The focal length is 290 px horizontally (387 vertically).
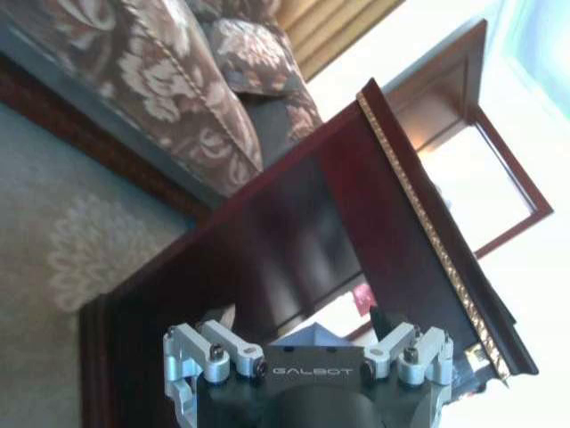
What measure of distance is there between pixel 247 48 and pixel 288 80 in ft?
0.657

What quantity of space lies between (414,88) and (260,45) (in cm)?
169.2

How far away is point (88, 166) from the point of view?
0.915 m

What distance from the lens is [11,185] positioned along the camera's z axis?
2.248 ft

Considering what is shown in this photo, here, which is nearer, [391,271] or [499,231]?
[391,271]

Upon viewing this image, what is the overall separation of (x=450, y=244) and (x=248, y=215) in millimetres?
416

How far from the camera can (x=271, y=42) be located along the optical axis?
1306mm

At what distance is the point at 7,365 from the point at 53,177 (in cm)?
39.7

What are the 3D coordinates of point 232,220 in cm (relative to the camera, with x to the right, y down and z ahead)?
(-13.1, 0.7, 66.6)

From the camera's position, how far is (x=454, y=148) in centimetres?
286.9

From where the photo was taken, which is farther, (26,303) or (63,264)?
(63,264)

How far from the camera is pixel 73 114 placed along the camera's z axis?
0.752 m

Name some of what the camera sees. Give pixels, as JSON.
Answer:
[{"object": "dark cabinet", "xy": [311, 232]}]

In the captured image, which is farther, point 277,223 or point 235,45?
point 235,45

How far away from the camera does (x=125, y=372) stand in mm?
639

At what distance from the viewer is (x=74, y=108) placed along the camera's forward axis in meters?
0.748

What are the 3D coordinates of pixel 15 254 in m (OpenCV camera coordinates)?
(-0.606, 0.063, 0.635)

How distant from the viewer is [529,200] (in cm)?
250.7
